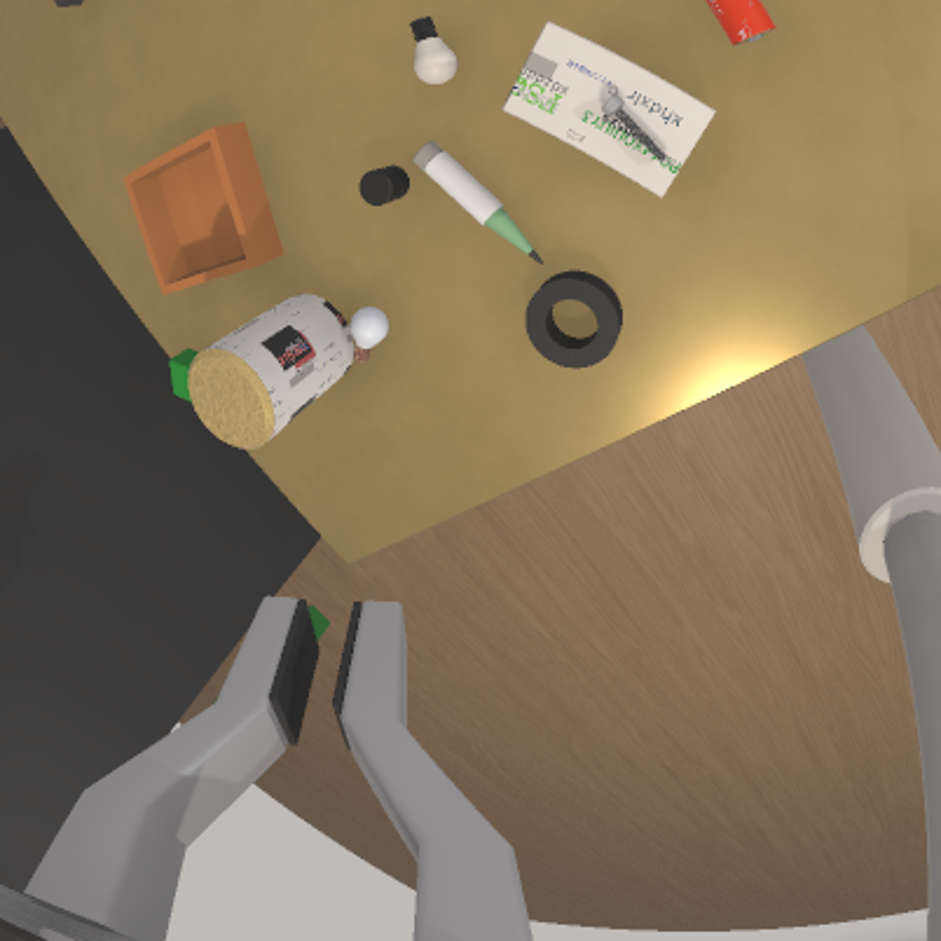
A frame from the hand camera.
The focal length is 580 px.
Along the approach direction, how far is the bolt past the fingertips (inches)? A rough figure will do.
about 7 inches
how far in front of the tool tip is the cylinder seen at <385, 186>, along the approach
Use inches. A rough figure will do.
about 11 inches
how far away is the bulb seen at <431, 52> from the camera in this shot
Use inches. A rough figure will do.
about 10 inches
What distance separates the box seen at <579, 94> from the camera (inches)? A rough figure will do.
about 8 inches
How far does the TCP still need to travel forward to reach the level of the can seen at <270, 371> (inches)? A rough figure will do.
about 10 inches
